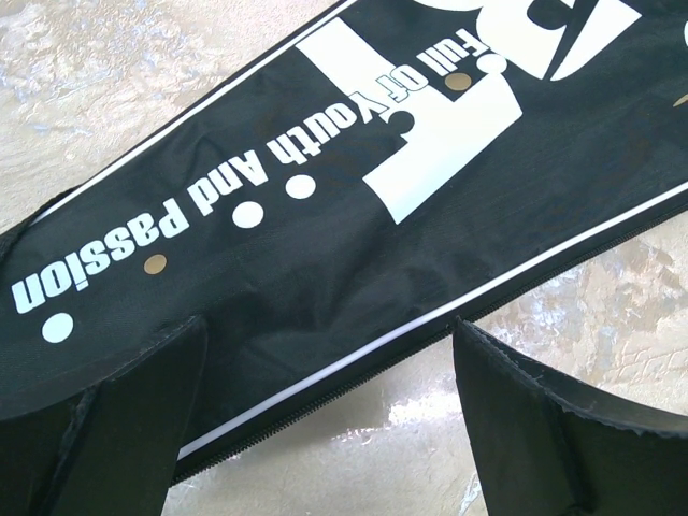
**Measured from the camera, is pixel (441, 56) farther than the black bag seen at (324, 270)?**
yes

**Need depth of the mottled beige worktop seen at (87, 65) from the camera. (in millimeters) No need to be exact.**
199

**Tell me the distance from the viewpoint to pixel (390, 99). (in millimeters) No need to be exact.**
185

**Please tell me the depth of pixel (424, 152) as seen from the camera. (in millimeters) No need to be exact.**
176

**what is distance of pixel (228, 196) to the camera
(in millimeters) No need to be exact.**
162

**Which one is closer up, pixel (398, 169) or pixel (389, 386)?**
pixel (398, 169)

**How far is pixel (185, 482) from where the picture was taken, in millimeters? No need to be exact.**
179

